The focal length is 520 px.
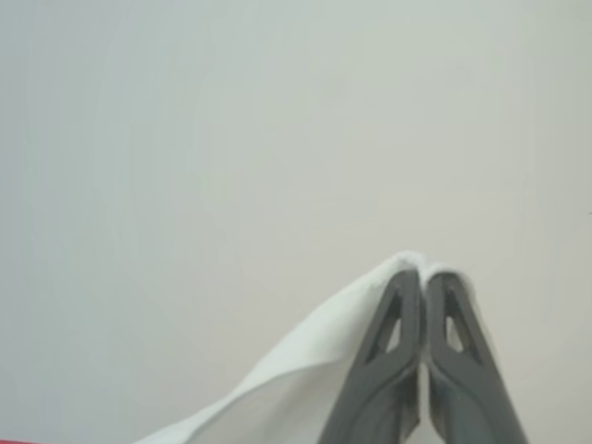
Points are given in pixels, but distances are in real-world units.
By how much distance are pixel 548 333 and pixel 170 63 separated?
323 millimetres

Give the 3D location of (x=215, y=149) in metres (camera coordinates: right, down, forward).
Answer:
(-0.055, -0.051, 0.399)

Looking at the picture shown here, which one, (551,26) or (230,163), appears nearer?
(551,26)

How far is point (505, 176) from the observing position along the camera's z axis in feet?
1.01

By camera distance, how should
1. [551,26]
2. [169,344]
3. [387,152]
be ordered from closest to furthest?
[551,26] < [387,152] < [169,344]

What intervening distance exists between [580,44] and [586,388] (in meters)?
0.23

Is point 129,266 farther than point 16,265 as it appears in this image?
No

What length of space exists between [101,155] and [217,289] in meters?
0.13

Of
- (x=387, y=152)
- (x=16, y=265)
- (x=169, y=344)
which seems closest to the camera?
(x=387, y=152)

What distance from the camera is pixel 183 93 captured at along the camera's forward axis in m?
0.40

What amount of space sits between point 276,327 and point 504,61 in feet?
0.75

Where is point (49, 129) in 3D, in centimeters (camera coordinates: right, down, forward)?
(-17.3, -6.7, 43.6)

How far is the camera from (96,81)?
0.42 metres

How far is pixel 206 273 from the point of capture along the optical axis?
15.40 inches

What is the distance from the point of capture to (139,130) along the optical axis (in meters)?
0.41

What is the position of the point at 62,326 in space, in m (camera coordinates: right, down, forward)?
(-0.161, 0.075, 0.424)

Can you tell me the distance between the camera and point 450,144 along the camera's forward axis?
0.32 m

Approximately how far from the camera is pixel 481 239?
320 mm

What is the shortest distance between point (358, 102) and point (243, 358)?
184 millimetres

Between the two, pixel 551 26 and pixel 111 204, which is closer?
pixel 551 26

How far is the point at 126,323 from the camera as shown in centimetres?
40.2

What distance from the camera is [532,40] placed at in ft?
0.96

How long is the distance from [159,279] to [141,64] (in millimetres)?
152
